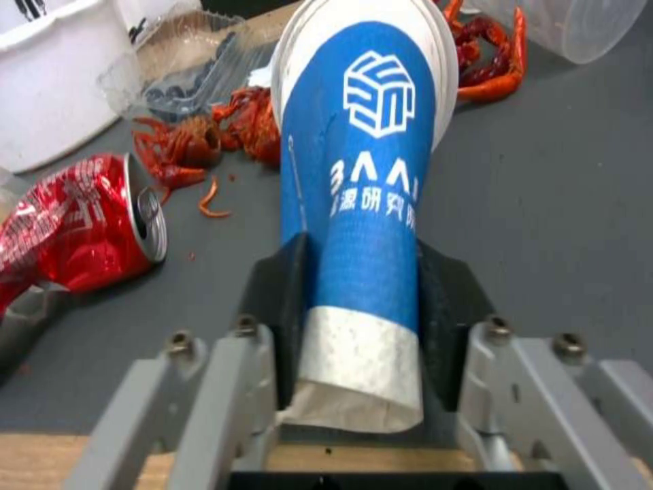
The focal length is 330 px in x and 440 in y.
the cup at column 360, row 184 range from camera (mm): 103
real distance the cup at column 360, row 184 to pixel column 372, row 105 (mm): 21
pixel column 178, row 39 distance from pixel column 123, row 429 (mm): 583
